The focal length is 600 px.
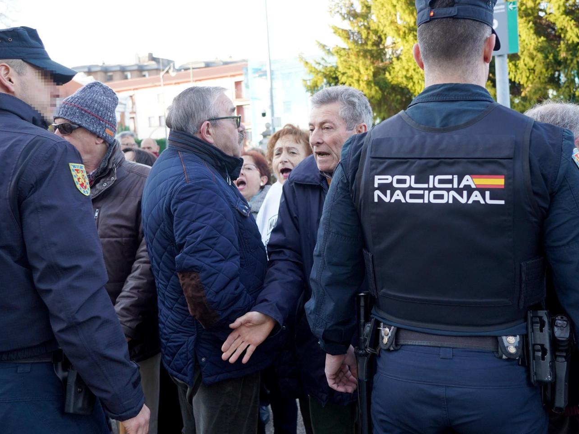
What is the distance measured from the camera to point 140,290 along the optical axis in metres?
3.10

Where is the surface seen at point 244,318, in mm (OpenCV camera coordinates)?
(-197, 446, 2634)

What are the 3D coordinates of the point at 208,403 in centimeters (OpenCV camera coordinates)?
(-37, 85, 274)

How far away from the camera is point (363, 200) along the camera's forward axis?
2.07 meters

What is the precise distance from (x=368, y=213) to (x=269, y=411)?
133 inches

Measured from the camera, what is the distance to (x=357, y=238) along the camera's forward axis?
217 cm

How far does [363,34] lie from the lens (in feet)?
64.5

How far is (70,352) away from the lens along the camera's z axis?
1.93 meters

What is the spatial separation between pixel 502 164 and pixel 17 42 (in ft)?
5.54

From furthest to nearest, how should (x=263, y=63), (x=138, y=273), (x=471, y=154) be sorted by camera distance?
(x=263, y=63)
(x=138, y=273)
(x=471, y=154)

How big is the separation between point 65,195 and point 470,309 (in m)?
1.36

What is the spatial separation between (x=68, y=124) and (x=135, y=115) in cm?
7183

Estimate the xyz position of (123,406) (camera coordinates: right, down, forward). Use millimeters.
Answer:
(-559, 639, 2014)

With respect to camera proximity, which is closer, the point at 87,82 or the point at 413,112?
the point at 413,112

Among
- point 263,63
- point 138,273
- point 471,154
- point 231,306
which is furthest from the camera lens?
point 263,63

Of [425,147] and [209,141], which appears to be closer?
[425,147]

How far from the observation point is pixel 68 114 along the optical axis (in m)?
3.18

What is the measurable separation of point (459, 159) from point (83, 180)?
1261 mm

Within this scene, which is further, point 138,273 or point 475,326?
point 138,273

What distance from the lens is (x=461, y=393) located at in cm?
187

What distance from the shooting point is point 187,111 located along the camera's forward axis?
115 inches

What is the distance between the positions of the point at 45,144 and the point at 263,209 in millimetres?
2220

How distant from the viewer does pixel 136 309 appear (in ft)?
10.2
